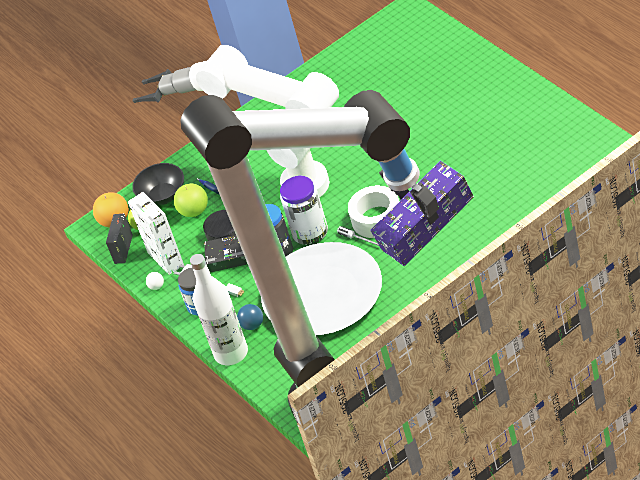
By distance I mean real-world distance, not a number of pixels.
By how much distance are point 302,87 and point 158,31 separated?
2316 millimetres

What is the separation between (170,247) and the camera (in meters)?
4.865

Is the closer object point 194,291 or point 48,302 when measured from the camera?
point 194,291

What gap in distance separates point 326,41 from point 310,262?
2043 millimetres

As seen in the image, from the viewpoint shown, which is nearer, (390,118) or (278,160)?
(390,118)

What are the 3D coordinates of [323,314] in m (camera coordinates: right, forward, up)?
(0.008, 4.729, -0.161)

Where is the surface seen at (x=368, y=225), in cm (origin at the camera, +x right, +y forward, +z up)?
(10.7, 483.0, 3.2)

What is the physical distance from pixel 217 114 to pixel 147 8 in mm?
3182

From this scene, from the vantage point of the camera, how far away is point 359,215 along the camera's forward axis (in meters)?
4.847

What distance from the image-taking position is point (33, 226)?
6.473m

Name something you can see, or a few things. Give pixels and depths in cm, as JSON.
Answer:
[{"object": "box", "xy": [411, 221], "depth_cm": 432.7}, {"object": "ball", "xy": [154, 281], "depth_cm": 485.9}]

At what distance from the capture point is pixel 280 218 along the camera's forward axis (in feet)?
15.725

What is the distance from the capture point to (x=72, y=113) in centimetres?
678.2

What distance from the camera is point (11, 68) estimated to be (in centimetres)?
699.0

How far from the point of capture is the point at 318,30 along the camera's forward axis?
22.340 ft

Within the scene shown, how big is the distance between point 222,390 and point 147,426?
0.223 metres

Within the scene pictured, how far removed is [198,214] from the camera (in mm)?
4998

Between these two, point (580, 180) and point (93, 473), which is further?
point (93, 473)
